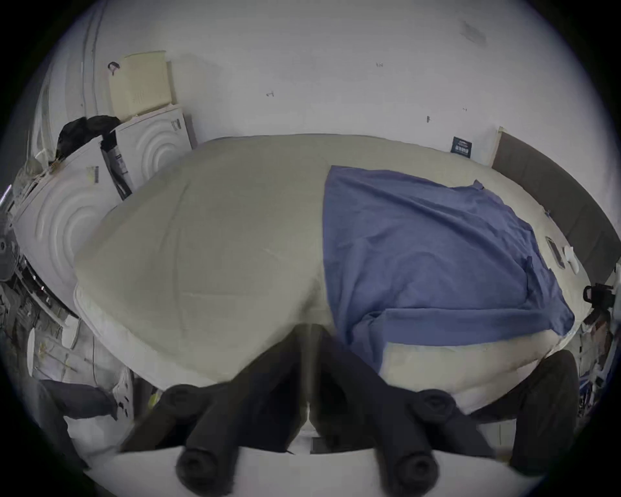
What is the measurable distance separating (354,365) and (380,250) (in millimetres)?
214

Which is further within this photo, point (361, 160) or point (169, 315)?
point (361, 160)

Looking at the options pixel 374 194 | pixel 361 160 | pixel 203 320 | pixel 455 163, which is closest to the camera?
pixel 203 320

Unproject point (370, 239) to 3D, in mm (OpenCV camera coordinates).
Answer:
(92, -15, 273)

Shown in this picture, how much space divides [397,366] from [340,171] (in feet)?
1.473

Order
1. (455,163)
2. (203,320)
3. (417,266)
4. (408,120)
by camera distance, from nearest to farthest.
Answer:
(203,320)
(417,266)
(455,163)
(408,120)

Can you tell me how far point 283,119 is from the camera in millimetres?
943

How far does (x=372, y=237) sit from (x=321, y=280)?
10.9 centimetres

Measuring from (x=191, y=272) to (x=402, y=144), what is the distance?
107.3cm

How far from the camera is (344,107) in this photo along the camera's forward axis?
0.852m

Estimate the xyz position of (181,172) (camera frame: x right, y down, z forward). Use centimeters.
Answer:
(-51.8, -30.8, 57.3)

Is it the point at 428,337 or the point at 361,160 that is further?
the point at 361,160

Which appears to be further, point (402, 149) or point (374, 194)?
point (402, 149)

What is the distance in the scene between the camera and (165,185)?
498 mm

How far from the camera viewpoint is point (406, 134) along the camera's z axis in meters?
0.896

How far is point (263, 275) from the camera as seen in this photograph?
0.244m

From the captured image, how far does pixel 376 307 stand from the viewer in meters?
0.203

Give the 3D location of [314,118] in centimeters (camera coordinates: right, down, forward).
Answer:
(2.0, -78.2, 91.9)

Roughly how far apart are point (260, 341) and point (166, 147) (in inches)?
47.33

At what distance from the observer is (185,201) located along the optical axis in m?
0.400

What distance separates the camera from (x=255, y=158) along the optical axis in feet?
1.915

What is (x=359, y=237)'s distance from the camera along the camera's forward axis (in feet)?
0.914

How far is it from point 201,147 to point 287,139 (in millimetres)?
535
